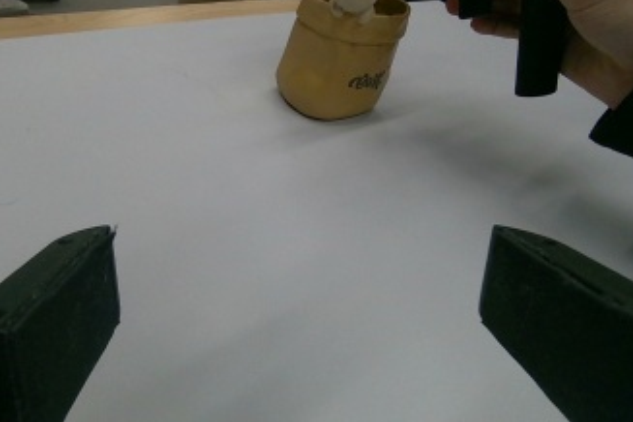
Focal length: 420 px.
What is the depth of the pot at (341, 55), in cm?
30.0
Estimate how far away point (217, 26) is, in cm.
41.4
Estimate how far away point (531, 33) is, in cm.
26.1
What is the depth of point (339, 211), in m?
0.247
